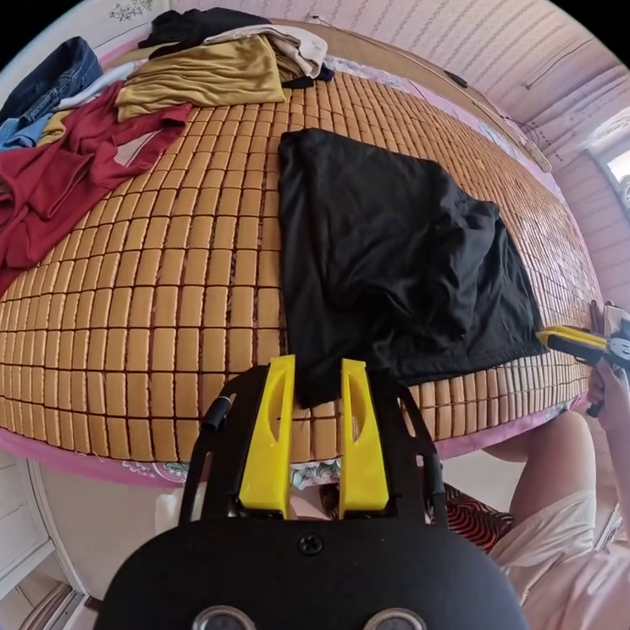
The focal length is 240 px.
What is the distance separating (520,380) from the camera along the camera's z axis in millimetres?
217

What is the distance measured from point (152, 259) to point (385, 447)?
0.190 metres

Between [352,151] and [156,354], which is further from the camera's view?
[352,151]

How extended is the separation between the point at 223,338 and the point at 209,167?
16.3 centimetres

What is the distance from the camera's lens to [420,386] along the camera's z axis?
18.0 cm

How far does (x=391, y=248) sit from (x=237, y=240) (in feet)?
0.421

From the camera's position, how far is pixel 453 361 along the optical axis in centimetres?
19.1

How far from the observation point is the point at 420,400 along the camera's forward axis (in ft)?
0.605

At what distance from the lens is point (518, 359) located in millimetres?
223

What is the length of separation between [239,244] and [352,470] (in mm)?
167

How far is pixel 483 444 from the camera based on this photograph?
0.602ft

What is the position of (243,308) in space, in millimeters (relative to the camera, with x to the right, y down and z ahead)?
(-50, -5, 163)

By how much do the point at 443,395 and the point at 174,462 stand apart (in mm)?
220

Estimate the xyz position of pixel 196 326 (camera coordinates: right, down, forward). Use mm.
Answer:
(-80, 6, 152)

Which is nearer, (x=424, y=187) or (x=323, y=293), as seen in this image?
(x=323, y=293)

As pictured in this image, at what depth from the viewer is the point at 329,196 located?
206 millimetres

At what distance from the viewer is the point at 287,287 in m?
0.173

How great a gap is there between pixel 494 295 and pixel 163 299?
0.320m

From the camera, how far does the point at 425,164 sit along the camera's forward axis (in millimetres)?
262

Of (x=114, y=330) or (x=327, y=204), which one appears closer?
(x=114, y=330)

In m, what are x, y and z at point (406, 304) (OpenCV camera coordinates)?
(0.072, -0.010, 0.184)
